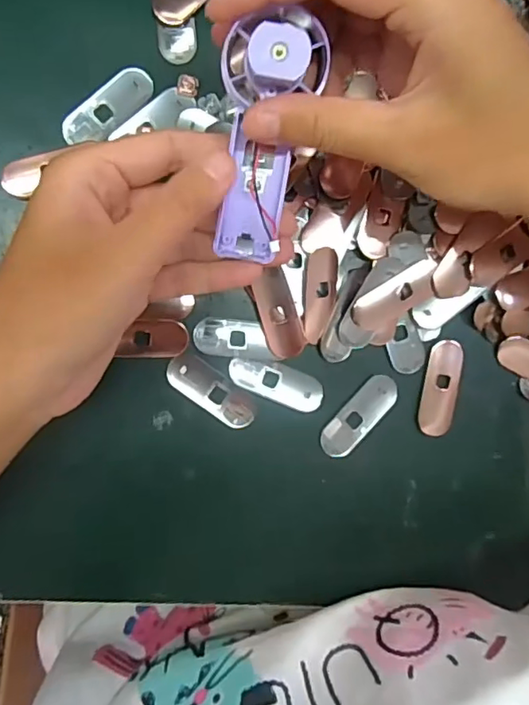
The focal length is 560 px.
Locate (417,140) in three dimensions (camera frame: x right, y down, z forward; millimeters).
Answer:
(51, -70, 181)

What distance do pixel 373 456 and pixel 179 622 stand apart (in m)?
0.171

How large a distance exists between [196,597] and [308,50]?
263 millimetres

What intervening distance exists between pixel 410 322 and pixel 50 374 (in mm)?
187

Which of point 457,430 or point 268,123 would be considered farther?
point 457,430

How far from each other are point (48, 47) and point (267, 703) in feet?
1.009

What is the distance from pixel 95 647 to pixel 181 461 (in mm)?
163

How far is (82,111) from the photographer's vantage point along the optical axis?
25.1 cm

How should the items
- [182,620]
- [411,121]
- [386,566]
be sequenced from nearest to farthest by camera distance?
[411,121] → [386,566] → [182,620]

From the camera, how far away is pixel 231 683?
26.2 cm

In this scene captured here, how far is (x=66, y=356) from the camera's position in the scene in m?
0.180

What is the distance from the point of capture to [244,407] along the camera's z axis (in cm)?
28.3

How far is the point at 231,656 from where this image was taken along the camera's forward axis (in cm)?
27.7

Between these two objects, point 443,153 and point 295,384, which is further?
point 295,384

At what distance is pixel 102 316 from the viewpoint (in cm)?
18.1

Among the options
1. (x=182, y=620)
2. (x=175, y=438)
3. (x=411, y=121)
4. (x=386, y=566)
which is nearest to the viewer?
(x=411, y=121)

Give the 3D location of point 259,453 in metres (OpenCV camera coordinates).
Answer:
(-0.003, 0.050, 0.290)

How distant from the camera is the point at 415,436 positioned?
30.4 centimetres

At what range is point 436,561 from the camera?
31.4 cm

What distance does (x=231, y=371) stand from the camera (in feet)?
0.914

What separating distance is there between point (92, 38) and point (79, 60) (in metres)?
0.013

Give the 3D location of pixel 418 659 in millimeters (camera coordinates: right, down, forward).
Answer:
(62, 122, 244)
